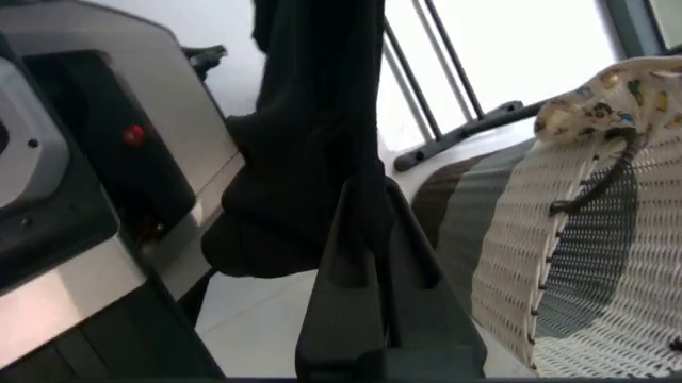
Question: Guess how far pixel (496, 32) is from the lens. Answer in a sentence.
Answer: I'd say 97.8 centimetres.

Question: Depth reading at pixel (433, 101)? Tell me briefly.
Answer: Approximately 91.4 centimetres.

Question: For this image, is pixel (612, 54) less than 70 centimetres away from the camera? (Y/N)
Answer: N

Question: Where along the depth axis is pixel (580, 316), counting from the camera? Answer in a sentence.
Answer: It's 65.6 centimetres away.

